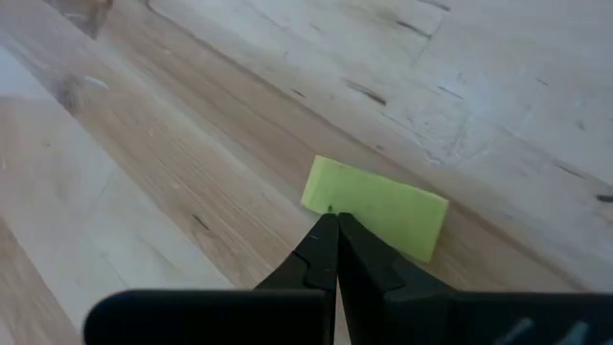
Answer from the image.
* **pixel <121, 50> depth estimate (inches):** 7
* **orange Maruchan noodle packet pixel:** orange Maruchan noodle packet not visible
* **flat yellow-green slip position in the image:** <378, 208>
